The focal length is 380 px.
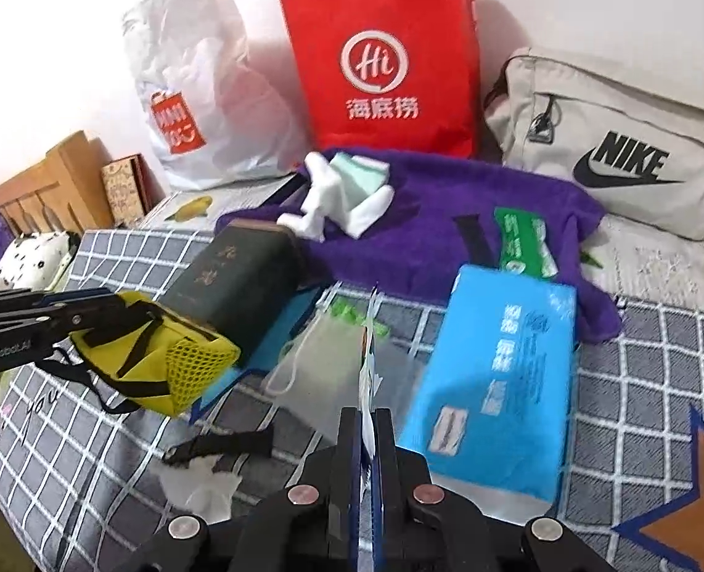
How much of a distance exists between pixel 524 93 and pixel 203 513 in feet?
1.753

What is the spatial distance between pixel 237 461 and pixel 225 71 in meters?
0.459

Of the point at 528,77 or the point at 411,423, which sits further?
the point at 528,77

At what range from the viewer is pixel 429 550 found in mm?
62

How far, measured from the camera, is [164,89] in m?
0.428

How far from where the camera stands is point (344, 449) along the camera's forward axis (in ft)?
0.307

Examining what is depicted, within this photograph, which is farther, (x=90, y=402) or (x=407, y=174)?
(x=407, y=174)

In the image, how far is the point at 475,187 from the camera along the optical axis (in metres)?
0.434

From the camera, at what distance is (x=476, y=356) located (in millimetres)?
208

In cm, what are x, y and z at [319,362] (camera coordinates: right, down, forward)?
(-2.2, 5.2, 25.5)

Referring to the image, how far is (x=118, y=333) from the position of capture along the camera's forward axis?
20.4 cm

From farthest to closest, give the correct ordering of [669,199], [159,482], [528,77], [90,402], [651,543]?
[528,77]
[669,199]
[90,402]
[159,482]
[651,543]

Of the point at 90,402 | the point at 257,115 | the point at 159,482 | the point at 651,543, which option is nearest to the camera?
the point at 651,543

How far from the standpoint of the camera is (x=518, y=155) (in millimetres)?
414

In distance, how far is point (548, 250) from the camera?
1.102ft

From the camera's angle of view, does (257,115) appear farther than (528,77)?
Yes

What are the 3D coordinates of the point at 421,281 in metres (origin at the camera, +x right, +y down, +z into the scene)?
(0.057, -0.004, 0.309)

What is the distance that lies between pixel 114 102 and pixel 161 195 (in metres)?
0.292

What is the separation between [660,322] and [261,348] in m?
0.352

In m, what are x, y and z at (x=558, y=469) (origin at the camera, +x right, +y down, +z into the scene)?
(0.104, 0.090, 0.153)

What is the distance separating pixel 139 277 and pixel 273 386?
0.970 ft

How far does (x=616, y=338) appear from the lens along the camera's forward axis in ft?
0.838

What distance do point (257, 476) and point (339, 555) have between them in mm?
195
